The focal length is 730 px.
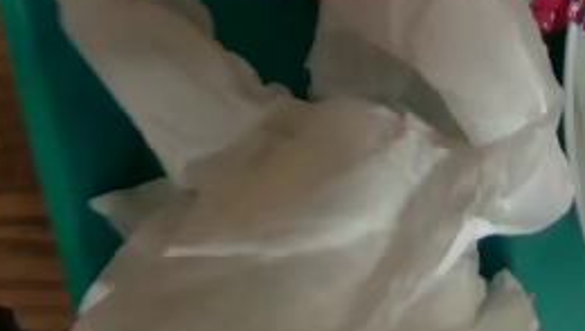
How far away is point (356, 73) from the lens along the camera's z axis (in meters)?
0.11

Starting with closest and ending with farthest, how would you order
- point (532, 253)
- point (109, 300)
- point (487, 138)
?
1. point (487, 138)
2. point (109, 300)
3. point (532, 253)

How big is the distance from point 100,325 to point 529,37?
0.254ft

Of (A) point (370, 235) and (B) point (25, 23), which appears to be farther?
(B) point (25, 23)

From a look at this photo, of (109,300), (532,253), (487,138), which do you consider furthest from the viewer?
(532,253)

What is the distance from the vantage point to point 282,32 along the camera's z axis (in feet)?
0.46

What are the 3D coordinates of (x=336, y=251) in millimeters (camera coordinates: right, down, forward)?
(7, 12, 109)

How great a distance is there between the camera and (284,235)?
108 mm

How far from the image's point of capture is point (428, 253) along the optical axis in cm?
10.6

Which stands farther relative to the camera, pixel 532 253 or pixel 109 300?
pixel 532 253

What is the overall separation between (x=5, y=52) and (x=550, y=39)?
108mm

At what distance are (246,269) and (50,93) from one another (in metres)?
0.06

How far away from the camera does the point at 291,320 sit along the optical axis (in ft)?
0.36

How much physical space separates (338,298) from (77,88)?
0.220 feet

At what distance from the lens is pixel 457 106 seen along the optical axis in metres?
0.09

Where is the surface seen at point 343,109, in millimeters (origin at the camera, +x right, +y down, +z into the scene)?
(8, -9, 109)

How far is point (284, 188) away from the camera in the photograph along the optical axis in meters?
0.11

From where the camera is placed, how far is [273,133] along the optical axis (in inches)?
4.46

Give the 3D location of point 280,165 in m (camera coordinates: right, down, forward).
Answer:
(-0.002, 0.000, 0.111)

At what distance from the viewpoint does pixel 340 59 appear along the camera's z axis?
0.11m

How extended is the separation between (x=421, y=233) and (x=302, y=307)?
0.82 inches

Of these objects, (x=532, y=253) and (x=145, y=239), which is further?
(x=532, y=253)
